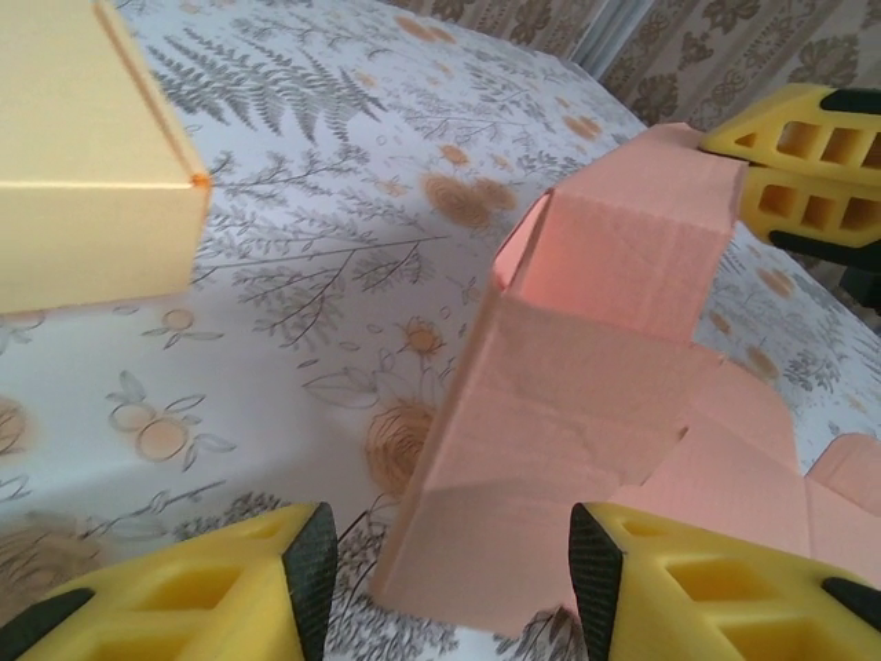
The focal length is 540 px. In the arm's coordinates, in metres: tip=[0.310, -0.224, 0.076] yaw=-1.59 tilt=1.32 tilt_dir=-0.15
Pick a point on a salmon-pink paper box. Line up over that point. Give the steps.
Salmon-pink paper box: at (585, 398)
Spot straight below the gripper: (337, 639)
Gap right in the picture ≈ 0.014 m
Gap up in the picture ≈ 0.016 m
Picture right, in the arm's axes = (cos(yaw), sin(yaw)) = (cos(-1.59), sin(-1.59)) = (-0.019, -1.000)
Picture up, in the arm's axes = (-sin(yaw), cos(yaw)) = (1.000, -0.019)
Move = gap right × picture right + gap up × picture up = 0.014 × (-0.019, -1.000) + 0.016 × (1.000, -0.019) = (0.016, -0.014) m
New position = tip + move = (0.310, -0.224) + (0.016, -0.014) = (0.326, -0.238) m
Length of the move = √(0.016² + (-0.014)²) = 0.021 m
Lined up already (within 0.02 m)? 0.021 ≥ 0.02, so no
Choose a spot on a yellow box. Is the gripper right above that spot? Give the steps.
Yellow box: at (105, 185)
Spot straight below the gripper: (337, 639)
Gap right in the picture ≈ -0.088 m
Gap up in the picture ≈ 0.076 m
Picture right, in the arm's axes = (cos(yaw), sin(yaw)) = (cos(-1.59), sin(-1.59)) = (-0.019, -1.000)
Picture up, in the arm's axes = (-sin(yaw), cos(yaw)) = (1.000, -0.019)
Move = gap right × picture right + gap up × picture up = -0.088 × (-0.019, -1.000) + 0.076 × (1.000, -0.019) = (0.078, 0.087) m
New position = tip + move = (0.310, -0.224) + (0.078, 0.087) = (0.388, -0.137) m
Length of the move = √(0.078² + 0.087²) = 0.117 m
Lined up (within 0.02 m)? 0.117 ≥ 0.02, so no
